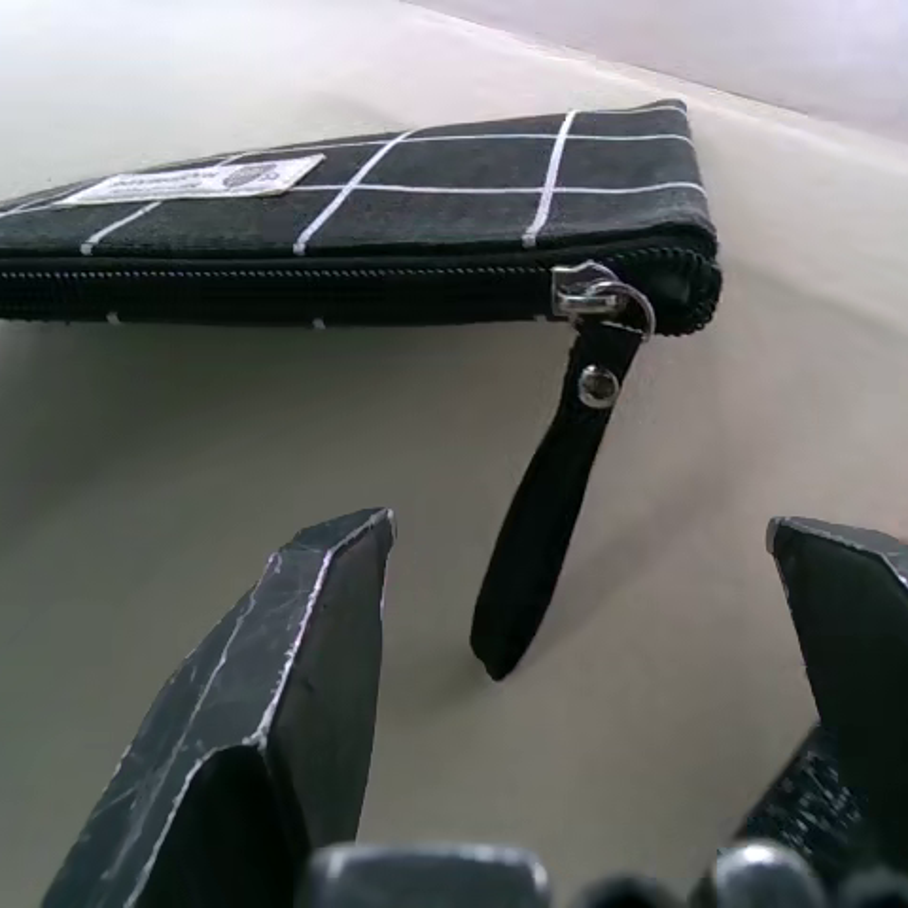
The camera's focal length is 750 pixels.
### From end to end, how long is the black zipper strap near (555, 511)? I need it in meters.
About 0.064 meters.

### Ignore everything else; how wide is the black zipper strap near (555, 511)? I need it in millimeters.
About 11 millimeters.

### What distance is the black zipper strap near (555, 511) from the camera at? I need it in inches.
About 4.9 inches.

